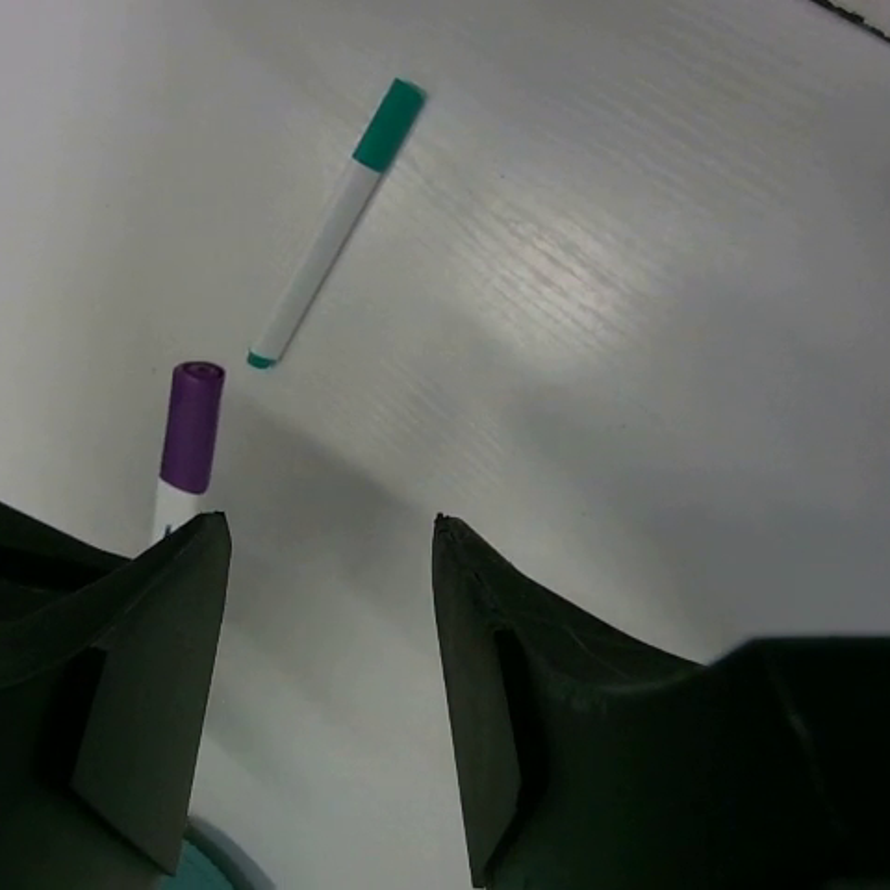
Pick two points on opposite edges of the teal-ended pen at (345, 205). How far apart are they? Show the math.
True size ≈ 12.4 cm
Edges: (255, 365), (413, 85)
Size in pixels = sqrt((413 - 255)^2 + (365 - 85)^2) = 322 px
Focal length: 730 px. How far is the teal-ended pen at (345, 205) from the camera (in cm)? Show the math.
Distance from the camera = focal length * true size / size in pixels = 730 * 12.4 / 322 = 28.1 cm
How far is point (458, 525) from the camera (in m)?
0.138
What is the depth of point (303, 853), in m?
0.365
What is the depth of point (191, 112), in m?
0.299
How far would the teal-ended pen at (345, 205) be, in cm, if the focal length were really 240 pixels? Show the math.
Distance from the camera = focal length * true size / size in pixels = 240 * 12.4 / 322 = 9.2 cm
